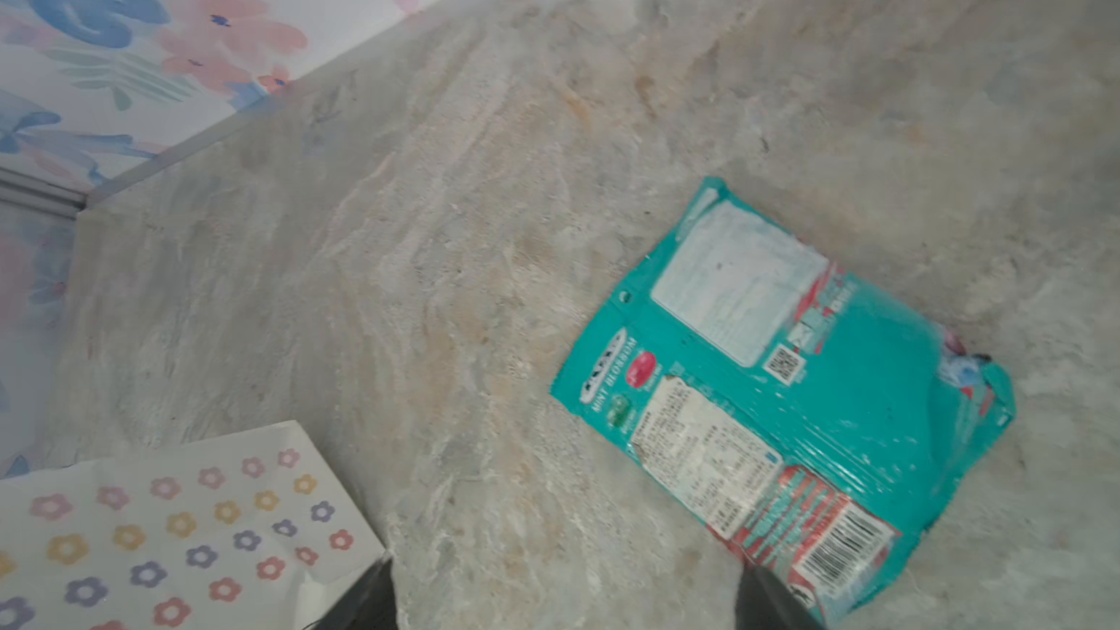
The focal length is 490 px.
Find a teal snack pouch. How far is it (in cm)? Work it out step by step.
Location: (811, 415)
Endpoints: (694, 515), (866, 284)
Apparent span = sqrt((866 - 694)^2 + (515 - 284)^2) = 288 px
Real span: about 12.5 cm
Depth = focal length * real span / apparent span = 490 * 12.5 / 288 = 21.3 cm
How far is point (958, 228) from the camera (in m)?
0.226
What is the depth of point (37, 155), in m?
0.580
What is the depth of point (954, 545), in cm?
19.9
